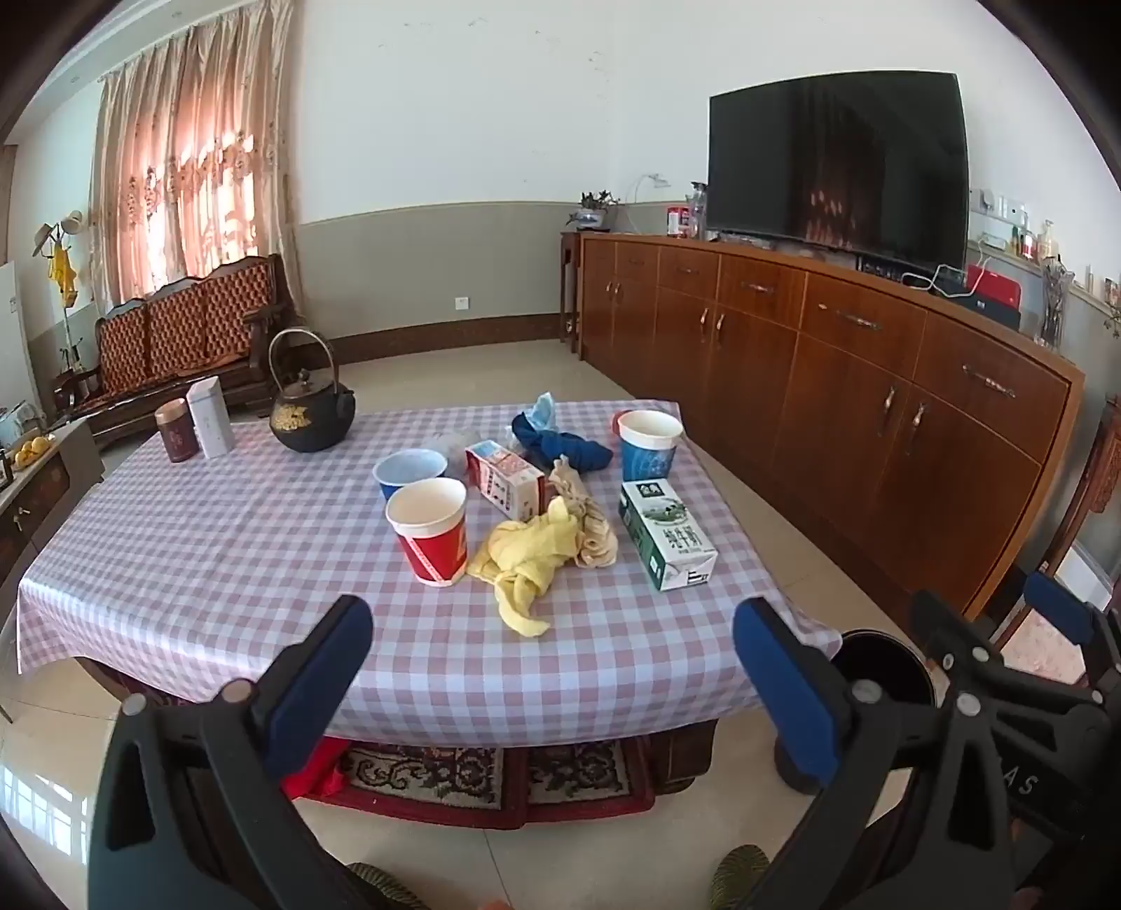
Dragging the mouse pointer from the blue-white cup near [648, 434] to the black teapot in this image, which way would it move, right or left? -> left
If this photo were rotated a full 360 degrees, would the black teapot end up to the left or right of the blue rag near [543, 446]? -> left
Numbering them 1 and 2 from the right in this photo, which gets number 1, the blue-white cup near [648, 434] or the red paper cup near [426, 513]? -> the blue-white cup
If the red paper cup near [426, 513] and the black teapot swapped places, would the red paper cup near [426, 513] look bigger to the camera afterward? -> no
In a re-render with exponential distance fog, which would show weaker contrast, the red paper cup near [426, 513] or the black teapot? -> the black teapot
A person stands in front of the camera, facing it. Which of their hands, left or right, is nearer to the black trash bin near [874, 655]? -> left
